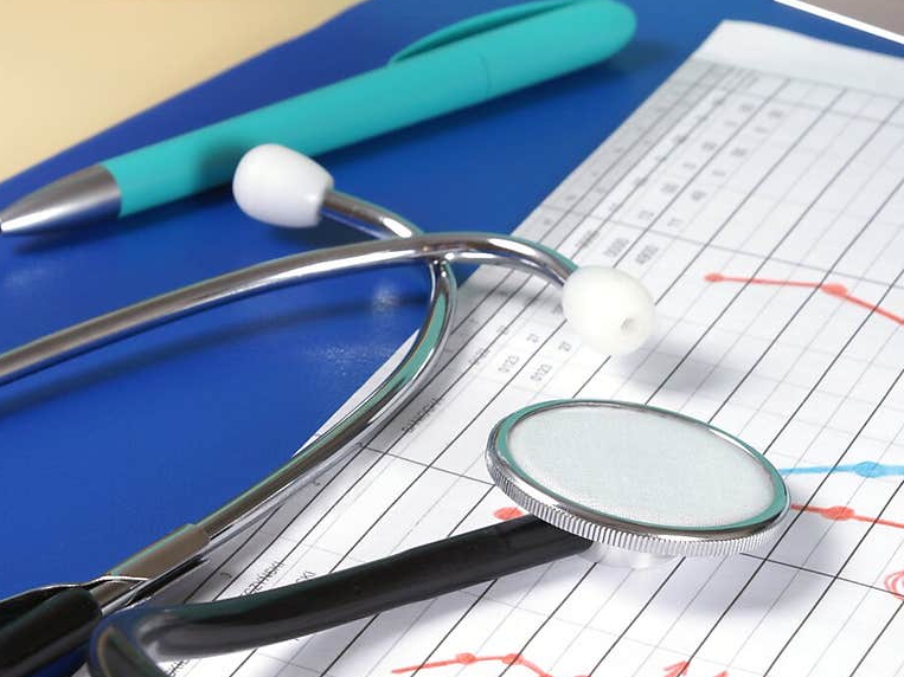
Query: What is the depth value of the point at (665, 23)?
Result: 63.5 cm
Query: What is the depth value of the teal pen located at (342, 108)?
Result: 56.6 cm
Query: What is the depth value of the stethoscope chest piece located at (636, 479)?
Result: 44.3 cm
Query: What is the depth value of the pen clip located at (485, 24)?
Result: 60.0 cm
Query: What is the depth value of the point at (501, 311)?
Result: 51.7 cm
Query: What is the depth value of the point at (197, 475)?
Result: 47.4 cm
